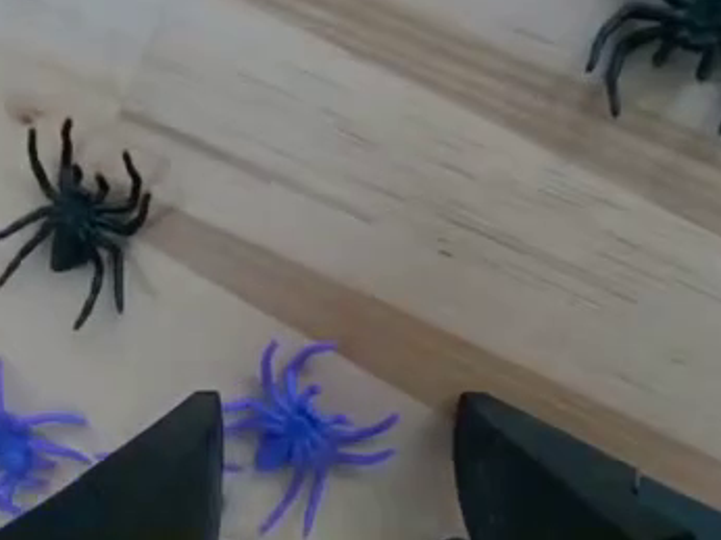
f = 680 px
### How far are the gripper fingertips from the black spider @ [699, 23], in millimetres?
Around 75mm, I'd say.

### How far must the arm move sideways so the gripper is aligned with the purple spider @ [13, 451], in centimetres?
I'd say 6.3cm to the left.

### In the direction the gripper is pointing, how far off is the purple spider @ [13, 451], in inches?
0.7in more.

